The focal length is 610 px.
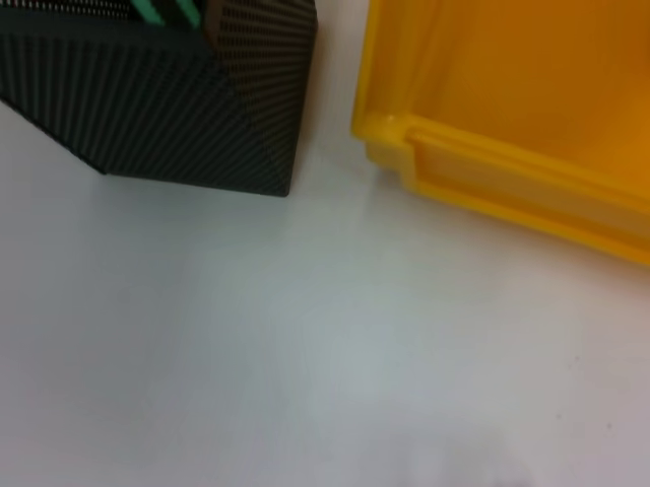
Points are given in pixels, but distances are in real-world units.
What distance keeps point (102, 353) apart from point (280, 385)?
0.062 meters

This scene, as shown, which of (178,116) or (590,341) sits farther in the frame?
(590,341)

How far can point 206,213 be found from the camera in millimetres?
219

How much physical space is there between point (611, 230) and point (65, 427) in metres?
0.182

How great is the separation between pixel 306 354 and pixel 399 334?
32 millimetres

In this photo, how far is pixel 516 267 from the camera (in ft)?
0.679

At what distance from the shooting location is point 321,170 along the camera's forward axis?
220 mm

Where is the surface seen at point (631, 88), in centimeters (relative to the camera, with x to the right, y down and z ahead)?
(10.4, -5.4, 21.6)

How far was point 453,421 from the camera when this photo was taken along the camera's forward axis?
0.648 ft

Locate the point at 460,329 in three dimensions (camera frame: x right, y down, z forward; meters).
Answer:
(0.043, 0.028, 0.204)

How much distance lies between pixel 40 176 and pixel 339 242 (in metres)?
0.113

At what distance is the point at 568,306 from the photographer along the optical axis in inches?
7.99

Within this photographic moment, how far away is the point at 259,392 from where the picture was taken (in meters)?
0.204

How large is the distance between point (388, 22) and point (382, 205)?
0.074 m

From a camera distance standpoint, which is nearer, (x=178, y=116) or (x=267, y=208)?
(x=178, y=116)

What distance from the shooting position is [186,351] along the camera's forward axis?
209mm

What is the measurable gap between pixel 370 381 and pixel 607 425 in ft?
0.246

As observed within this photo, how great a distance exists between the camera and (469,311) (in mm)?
205

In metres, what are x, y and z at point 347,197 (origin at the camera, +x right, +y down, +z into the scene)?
(0.006, -0.017, 0.217)

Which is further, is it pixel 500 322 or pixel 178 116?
pixel 500 322

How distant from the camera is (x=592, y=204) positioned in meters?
0.162
